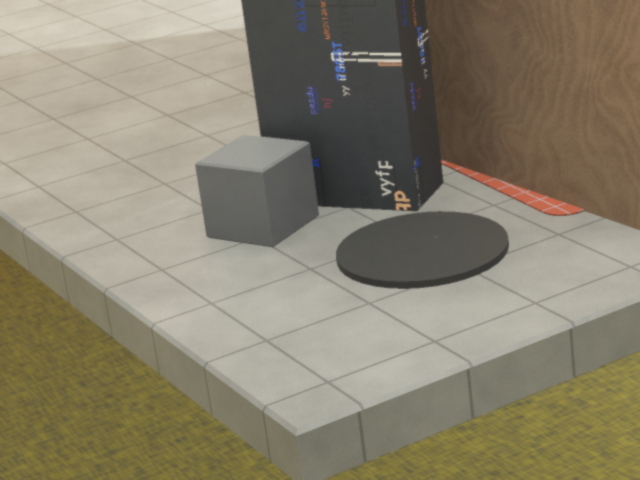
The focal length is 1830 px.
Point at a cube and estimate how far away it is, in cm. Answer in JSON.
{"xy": [257, 190], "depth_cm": 94.7}
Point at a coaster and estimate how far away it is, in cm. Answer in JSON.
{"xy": [422, 250], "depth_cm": 92.1}
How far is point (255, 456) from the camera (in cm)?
206.7
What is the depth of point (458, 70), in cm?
100.4
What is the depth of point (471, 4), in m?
0.975
